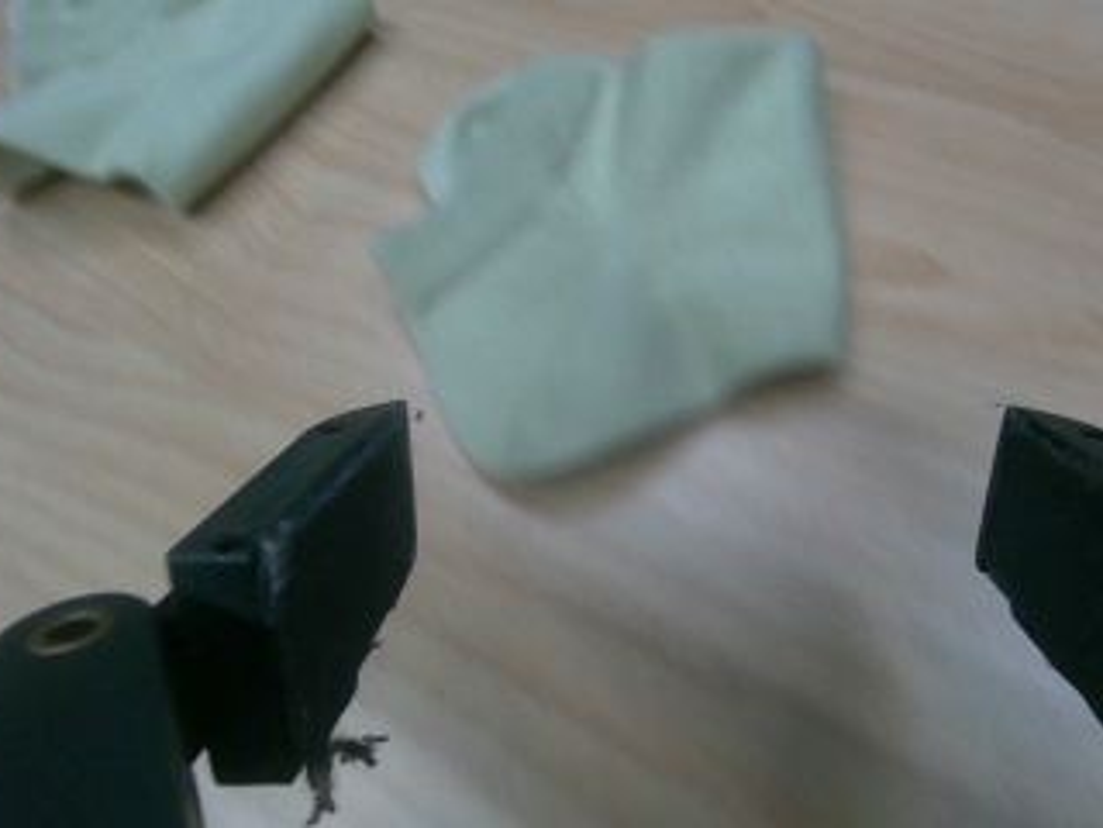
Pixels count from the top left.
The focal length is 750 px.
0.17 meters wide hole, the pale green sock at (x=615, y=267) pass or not Yes
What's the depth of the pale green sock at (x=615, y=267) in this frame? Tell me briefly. The camera sees the pale green sock at (x=615, y=267) at a depth of 0.165 meters.
